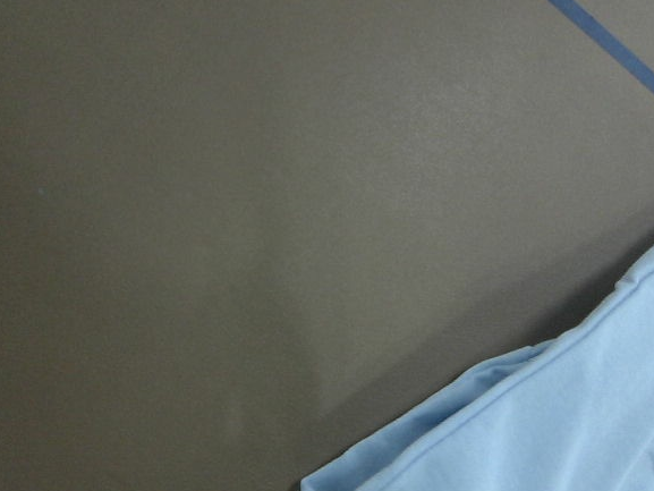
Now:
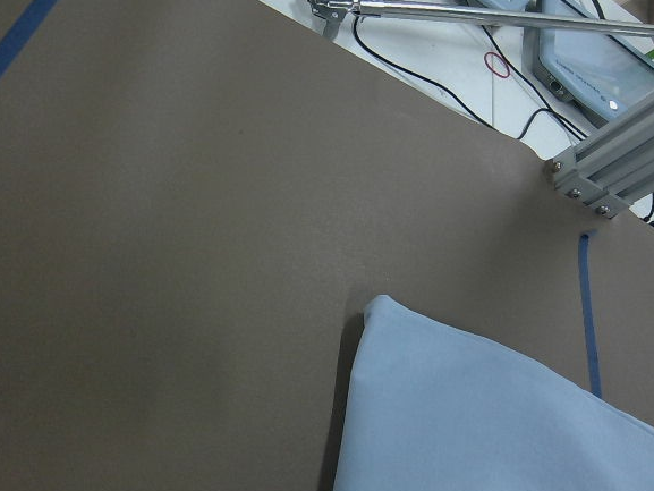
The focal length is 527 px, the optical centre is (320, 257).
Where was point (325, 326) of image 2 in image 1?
out of view
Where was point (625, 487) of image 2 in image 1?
out of view
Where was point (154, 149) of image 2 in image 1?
out of view
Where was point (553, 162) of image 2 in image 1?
out of view
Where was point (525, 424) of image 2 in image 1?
out of view
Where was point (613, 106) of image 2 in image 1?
out of view
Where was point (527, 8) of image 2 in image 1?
out of view
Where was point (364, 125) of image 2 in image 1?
out of view
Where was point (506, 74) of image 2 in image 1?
out of view
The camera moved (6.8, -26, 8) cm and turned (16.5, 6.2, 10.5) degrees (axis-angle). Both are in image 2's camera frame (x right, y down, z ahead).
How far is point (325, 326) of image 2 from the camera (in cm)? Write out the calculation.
Same point in image 1: out of view, so can't triangulate
Depth by eye ~ 27.7 cm
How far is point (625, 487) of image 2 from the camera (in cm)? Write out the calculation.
Same point in image 1: out of view, so can't triangulate
Depth by eye ~ 32.7 cm
